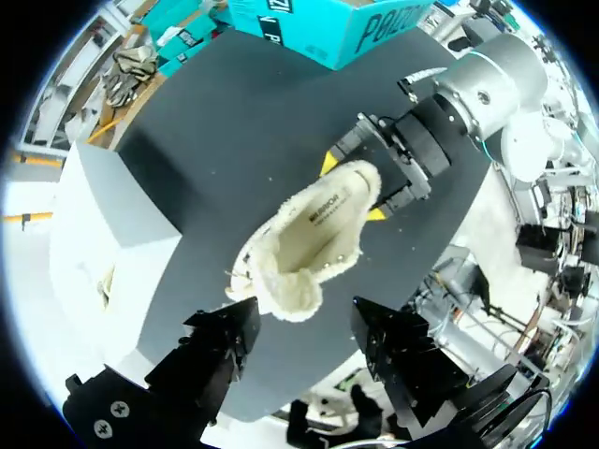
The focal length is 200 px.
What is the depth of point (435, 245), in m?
0.312
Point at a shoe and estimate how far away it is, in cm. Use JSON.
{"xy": [314, 234], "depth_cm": 28.0}
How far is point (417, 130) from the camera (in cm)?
14.3
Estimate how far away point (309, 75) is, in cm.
27.2
